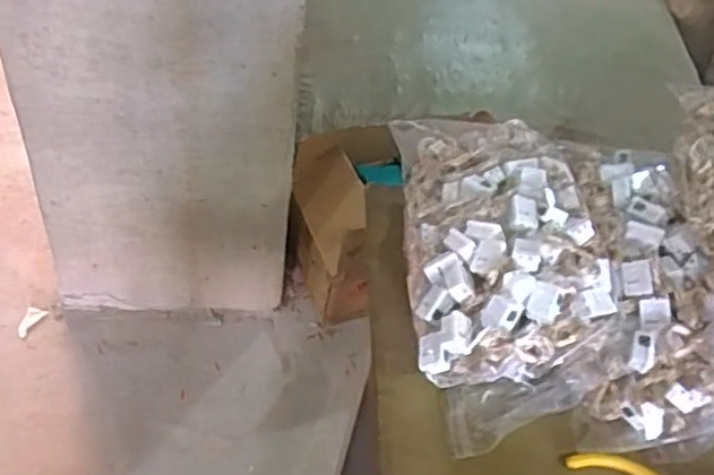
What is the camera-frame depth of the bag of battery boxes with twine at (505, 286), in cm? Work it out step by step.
Edges: (435, 120), (480, 452)
True span across the line of sight ~ 26.6 cm
Span in the image = sqrt((480 - 435)**2 + (452 - 120)**2) = 335 px
Focal length ~ 690 px
Distance = focal length * true span / span in the image = 690 * 26.6 / 335 = 54.8 cm
